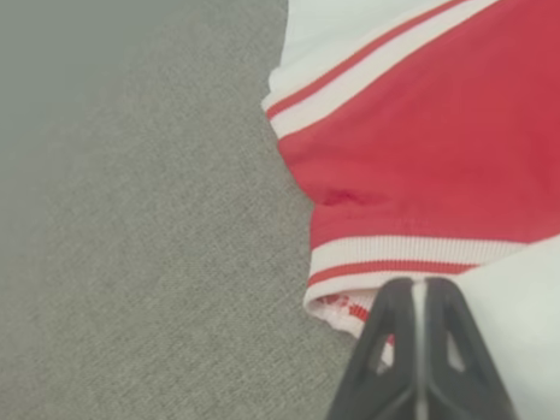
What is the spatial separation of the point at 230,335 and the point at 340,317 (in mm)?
39

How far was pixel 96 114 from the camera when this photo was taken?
292 millimetres

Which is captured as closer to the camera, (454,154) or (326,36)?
(454,154)

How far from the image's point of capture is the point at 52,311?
23.0 cm

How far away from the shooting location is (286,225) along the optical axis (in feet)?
0.607

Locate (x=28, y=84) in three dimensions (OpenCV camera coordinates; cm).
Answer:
(-21.5, -10.9, 59.5)

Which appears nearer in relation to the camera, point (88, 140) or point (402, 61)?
point (402, 61)

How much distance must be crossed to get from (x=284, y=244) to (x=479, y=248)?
0.210ft

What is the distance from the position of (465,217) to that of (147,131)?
15.2 centimetres

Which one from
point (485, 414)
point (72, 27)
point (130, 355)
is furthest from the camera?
point (72, 27)

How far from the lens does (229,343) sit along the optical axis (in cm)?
17.5

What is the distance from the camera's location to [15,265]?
0.854 ft

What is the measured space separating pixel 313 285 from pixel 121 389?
0.074m

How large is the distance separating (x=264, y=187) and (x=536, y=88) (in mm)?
91

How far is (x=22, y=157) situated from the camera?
315 mm

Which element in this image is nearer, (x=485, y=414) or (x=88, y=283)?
(x=485, y=414)

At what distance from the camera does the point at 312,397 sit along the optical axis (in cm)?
15.1

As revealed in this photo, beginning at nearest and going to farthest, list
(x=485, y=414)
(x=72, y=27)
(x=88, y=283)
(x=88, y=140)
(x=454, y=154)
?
1. (x=485, y=414)
2. (x=454, y=154)
3. (x=88, y=283)
4. (x=88, y=140)
5. (x=72, y=27)

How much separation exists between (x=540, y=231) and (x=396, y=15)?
0.297ft

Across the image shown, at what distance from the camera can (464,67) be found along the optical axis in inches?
6.39

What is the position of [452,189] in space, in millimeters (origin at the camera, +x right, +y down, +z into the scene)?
(44, -6, 150)

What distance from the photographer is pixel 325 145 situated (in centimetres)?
17.8

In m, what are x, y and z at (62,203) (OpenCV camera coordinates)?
(-0.084, -0.002, 0.265)
